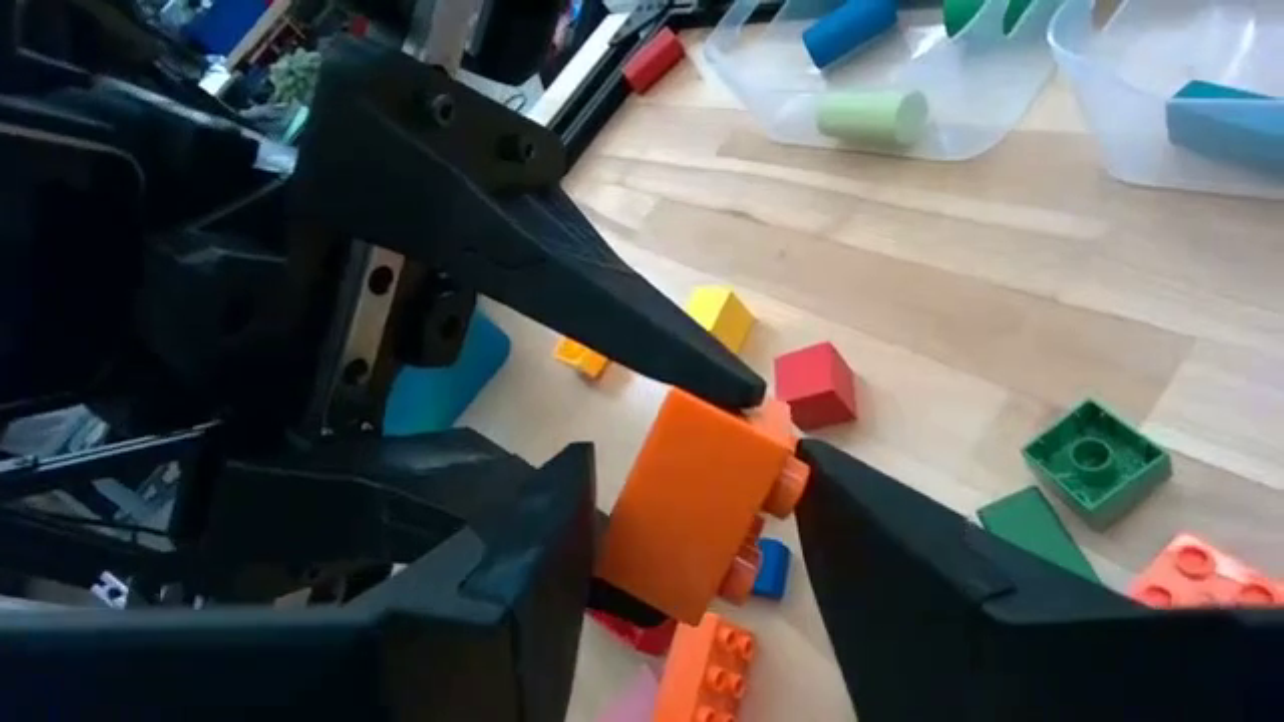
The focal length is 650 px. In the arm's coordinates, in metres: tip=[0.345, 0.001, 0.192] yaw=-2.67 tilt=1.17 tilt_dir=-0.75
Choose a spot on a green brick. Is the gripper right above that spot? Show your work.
Green brick: pixel (1094, 460)
Where the gripper would land: (708, 473)
Error right in the picture ≈ 0.051 m
Error up in the picture ≈ 0.069 m
Picture right, in the arm's axes = (cos(yaw), sin(yaw)) = (cos(-2.67), sin(-2.67)) = (-0.891, -0.454)
Picture up, in the arm's axes = (-sin(yaw), cos(yaw)) = (0.454, -0.891)
Move = error right * picture right + error up * picture up = 0.051 * (-0.891, -0.454) + 0.069 * (0.454, -0.891) = (-0.014, -0.085) m
New position = tip + move = (0.345, 0.001) + (-0.014, -0.085) = (0.331, -0.084) m
Length of the move = sqrt((-0.014)^2 + (-0.085)^2) = 0.086 m
Lined up (within 0.02 m)? 0.086 >= 0.02, so no
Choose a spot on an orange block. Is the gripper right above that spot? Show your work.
Orange block: pixel (719, 472)
Where the gripper would land: (708, 473)
Error right in the picture ≈ 0.008 m
Error up in the picture ≈ -0.008 m
Picture right, in the arm's axes = (cos(yaw), sin(yaw)) = (cos(-2.67), sin(-2.67)) = (-0.891, -0.454)
Picture up, in the arm's axes = (-sin(yaw), cos(yaw)) = (0.454, -0.891)
Move = error right * picture right + error up * picture up = 0.008 * (-0.891, -0.454) + (-0.008) * (0.454, -0.891) = (-0.011, 0.003) m
New position = tip + move = (0.345, 0.001) + (-0.011, 0.003) = (0.334, 0.004) m
Length of the move = sqrt((-0.011)^2 + 0.003^2) = 0.011 m
Lined up (within 0.02 m)? 0.011 < 0.02, so yes
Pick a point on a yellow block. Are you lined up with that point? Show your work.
Yellow block: pixel (715, 307)
Where the gripper would land: (708, 473)
Error right in the picture ≈ -0.089 m
Error up in the picture ≈ 0.214 m
Picture right, in the arm's axes = (cos(yaw), sin(yaw)) = (cos(-2.67), sin(-2.67)) = (-0.891, -0.454)
Picture up, in the arm's axes = (-sin(yaw), cos(yaw)) = (0.454, -0.891)
Move = error right * picture right + error up * picture up = -0.089 * (-0.891, -0.454) + 0.214 * (0.454, -0.891) = (0.176, -0.150) m
New position = tip + move = (0.345, 0.001) + (0.176, -0.150) = (0.521, -0.149) m
Length of the move = sqrt(0.176^2 + (-0.150)^2) = 0.231 m
Lined up (within 0.02 m)? 0.231 >= 0.02, so no
